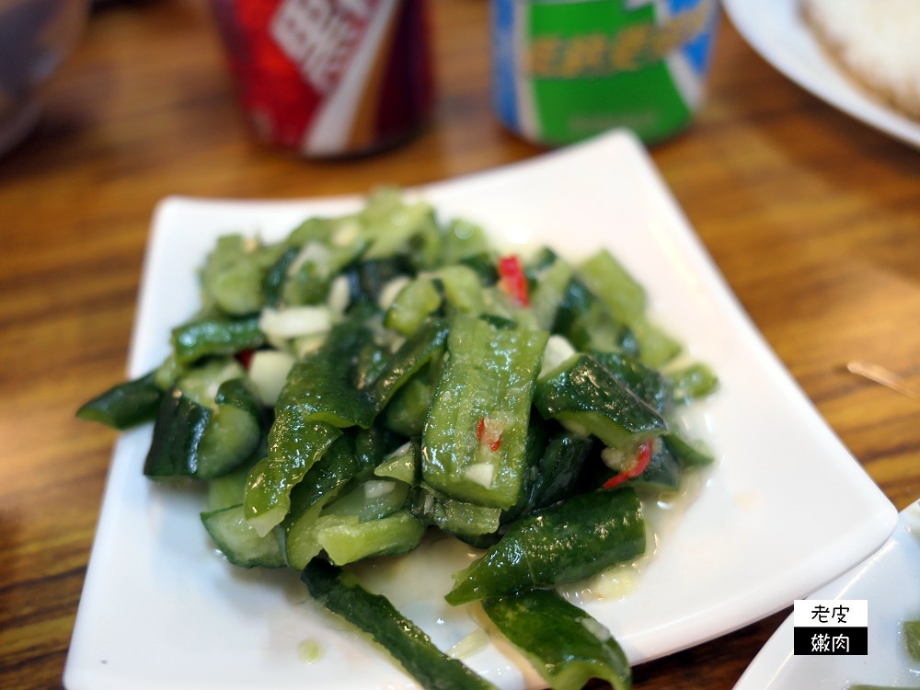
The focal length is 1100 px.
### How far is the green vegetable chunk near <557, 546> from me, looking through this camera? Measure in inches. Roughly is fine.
9 inches.

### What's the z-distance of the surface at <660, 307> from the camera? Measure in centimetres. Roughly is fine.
31 centimetres.

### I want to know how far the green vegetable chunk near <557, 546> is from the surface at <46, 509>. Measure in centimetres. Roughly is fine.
14 centimetres.

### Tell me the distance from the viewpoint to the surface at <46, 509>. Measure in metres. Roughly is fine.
0.29 metres.

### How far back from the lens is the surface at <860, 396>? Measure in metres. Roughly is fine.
0.29 metres.

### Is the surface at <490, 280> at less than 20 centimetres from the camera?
No.

